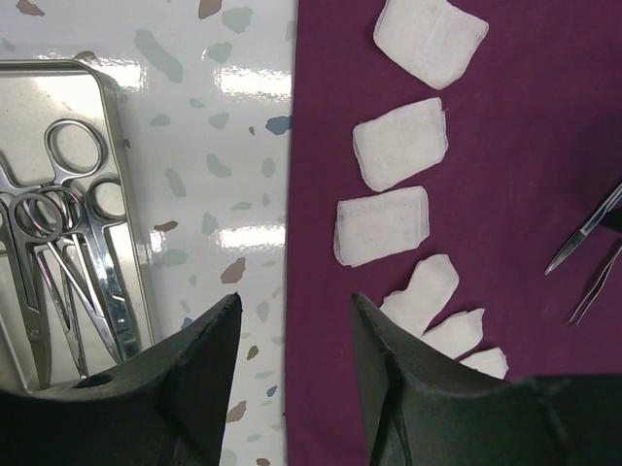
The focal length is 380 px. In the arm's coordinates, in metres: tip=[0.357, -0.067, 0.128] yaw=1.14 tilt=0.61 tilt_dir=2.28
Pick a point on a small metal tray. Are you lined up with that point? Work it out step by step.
Small metal tray: at (42, 91)
Where the gripper would land, going straight down: (254, 224)
Gap right in the image ≈ -0.109 m
Gap up in the image ≈ 0.081 m
Image right, in the arm's axes = (cos(yaw), sin(yaw)) = (cos(1.14), sin(1.14)) = (0.418, 0.909)
Image up, in the arm's axes = (-sin(yaw), cos(yaw)) = (-0.909, 0.418)
Move = gap right * image right + gap up * image up = -0.109 * (0.418, 0.909) + 0.081 * (-0.909, 0.418) = (-0.119, -0.065) m
Target = tip + move = (0.357, -0.067) + (-0.119, -0.065) = (0.238, -0.132) m
Distance to move = sqrt((-0.119)^2 + (-0.065)^2) = 0.136 m
Lined up (within 0.02 m)? 0.136 >= 0.02, so no
